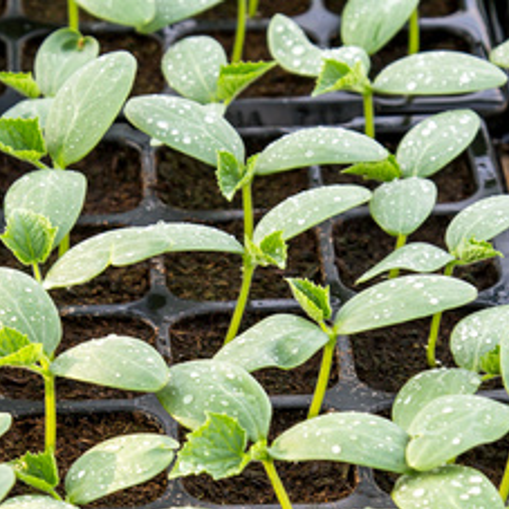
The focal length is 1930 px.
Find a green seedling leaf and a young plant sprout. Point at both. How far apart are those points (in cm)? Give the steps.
Green seedling leaf: pixel (133, 250), depth ~ 51.1 cm
Young plant sprout: pixel (243, 171), depth ~ 53.8 cm
Difference in the image plane ~ 3.9 cm
Depth difference = 53.8 - 51.1 = 2.7 cm
Distance = sqrt(difference in the image plane**2 + depth difference**2) = sqrt(3.9**2 + 2.7**2) = 4.7 cm
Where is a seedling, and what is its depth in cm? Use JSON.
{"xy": [389, 77], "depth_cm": 58.1}
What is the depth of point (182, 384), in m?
0.494
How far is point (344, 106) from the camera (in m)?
0.611
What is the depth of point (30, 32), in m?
0.643
